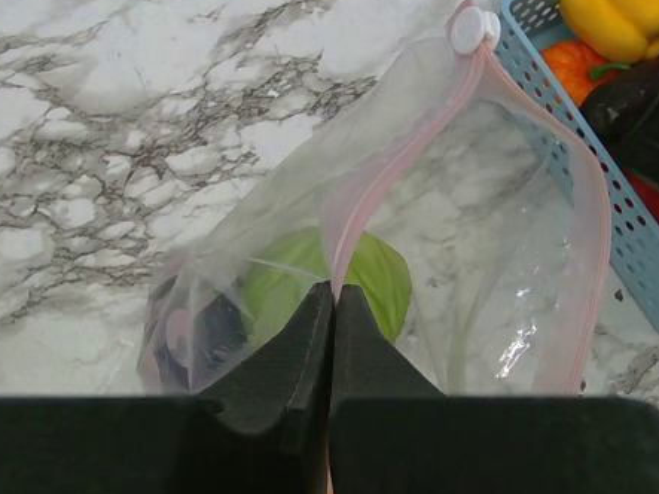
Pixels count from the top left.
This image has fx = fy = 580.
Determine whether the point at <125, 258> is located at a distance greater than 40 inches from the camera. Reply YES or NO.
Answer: NO
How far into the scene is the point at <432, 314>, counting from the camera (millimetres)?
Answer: Roughly 439 millimetres.
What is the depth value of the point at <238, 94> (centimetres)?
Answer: The point at <238, 94> sits about 46.8 centimetres away.
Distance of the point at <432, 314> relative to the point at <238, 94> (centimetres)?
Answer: The distance is about 23.1 centimetres.
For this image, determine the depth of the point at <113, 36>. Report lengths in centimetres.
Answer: The depth is 47.2 centimetres.
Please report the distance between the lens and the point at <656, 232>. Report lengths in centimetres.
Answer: The point at <656, 232> sits about 37.7 centimetres away.
